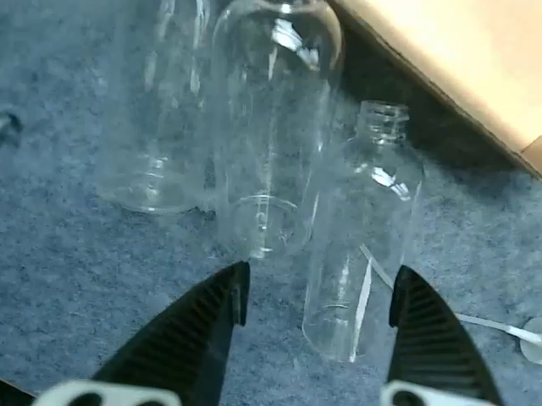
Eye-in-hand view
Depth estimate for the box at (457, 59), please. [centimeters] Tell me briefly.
The depth is 16.1 cm.
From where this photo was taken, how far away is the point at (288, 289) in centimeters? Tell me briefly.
Depth: 20.3 cm.
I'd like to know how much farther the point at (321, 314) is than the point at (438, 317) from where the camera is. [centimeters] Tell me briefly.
Looks like 10.8 cm.
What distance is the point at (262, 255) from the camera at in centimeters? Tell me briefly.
Looks like 19.6 cm.
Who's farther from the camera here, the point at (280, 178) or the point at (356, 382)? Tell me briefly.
I'd go with the point at (356, 382).
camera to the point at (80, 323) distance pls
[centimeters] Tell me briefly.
Roughly 21.2 cm.
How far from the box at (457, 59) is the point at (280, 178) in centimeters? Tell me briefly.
9.1 cm or so.
